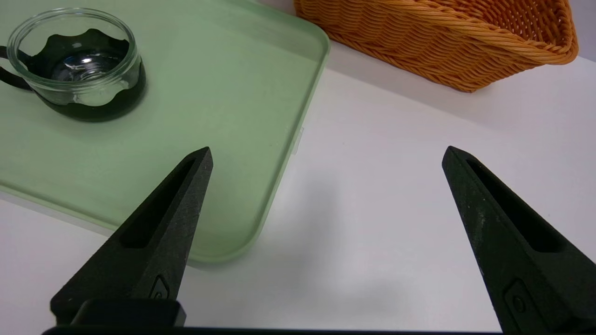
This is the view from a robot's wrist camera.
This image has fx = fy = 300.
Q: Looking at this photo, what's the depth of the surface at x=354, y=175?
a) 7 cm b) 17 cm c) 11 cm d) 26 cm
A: d
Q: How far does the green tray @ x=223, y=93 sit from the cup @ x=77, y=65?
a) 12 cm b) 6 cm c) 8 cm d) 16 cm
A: a
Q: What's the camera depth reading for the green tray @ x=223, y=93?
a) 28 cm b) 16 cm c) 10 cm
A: a
